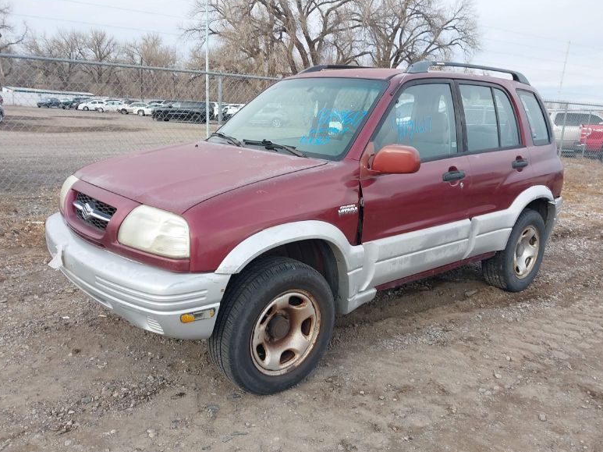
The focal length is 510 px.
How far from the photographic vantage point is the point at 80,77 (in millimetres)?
7660

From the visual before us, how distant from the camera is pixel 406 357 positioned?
3523 mm

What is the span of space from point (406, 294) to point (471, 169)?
1.35 metres

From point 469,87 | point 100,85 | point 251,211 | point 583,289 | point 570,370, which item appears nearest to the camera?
point 251,211

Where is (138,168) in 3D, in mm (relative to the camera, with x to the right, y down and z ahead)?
(-1020, -361, 3174)

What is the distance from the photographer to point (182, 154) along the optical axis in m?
3.46

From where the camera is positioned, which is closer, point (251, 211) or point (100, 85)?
point (251, 211)

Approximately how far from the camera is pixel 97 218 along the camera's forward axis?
2893 millimetres

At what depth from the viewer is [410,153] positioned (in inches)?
119

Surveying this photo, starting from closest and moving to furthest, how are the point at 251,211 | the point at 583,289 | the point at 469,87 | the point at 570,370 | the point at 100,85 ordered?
the point at 251,211 < the point at 570,370 < the point at 469,87 < the point at 583,289 < the point at 100,85

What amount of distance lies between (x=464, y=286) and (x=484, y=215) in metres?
1.10

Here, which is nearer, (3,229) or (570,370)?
(570,370)

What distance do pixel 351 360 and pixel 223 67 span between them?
1362 inches

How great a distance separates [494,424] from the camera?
2.85m

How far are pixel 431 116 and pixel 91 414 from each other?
2.97 metres

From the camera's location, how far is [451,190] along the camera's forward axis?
12.1 ft

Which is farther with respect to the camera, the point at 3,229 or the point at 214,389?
the point at 3,229

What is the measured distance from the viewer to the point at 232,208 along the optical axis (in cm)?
262

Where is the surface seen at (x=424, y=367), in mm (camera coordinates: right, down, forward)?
(830, 951, 3409)

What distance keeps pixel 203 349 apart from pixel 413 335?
1.57 metres

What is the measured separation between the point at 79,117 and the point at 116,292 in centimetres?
890

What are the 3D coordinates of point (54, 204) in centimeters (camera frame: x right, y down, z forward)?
(-350, -30, 718)

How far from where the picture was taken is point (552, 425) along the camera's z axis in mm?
2859
